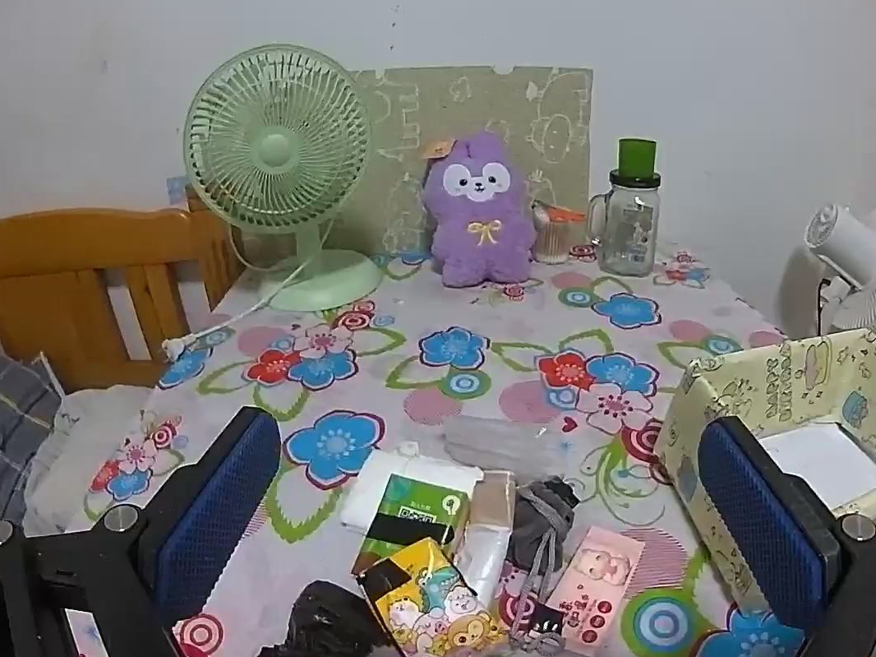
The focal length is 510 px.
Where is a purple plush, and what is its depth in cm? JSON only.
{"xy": [473, 195], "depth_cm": 66.9}
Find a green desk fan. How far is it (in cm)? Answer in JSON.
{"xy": [277, 128], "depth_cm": 48.6}
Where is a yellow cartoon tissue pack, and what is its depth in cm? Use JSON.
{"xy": [437, 622], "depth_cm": 20.8}
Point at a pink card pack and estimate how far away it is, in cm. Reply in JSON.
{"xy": [592, 589], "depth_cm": 25.2}
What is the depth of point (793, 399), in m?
0.34
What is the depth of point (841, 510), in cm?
18.3
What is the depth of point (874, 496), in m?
0.18
